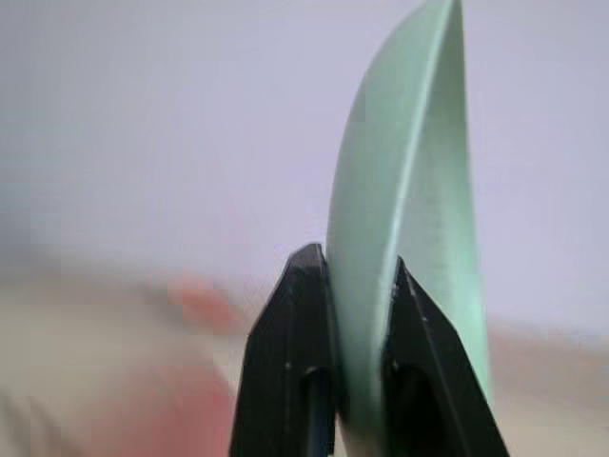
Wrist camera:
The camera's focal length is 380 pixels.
d(the surface at (160, 30), the surface at (386, 170)) (meters)	0.850
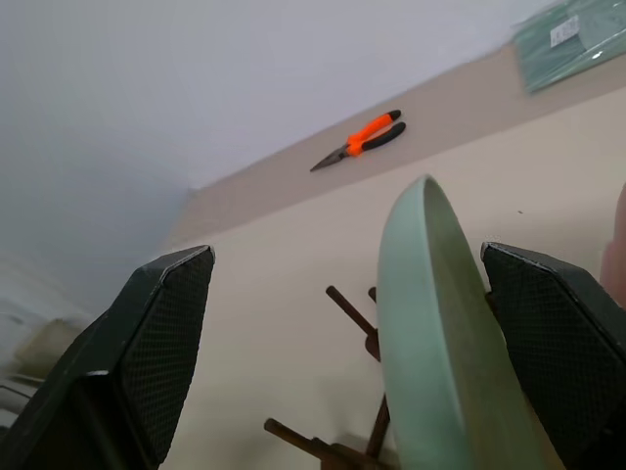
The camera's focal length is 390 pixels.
d(the surface at (436, 393), the surface at (545, 108)) (meters)	0.435
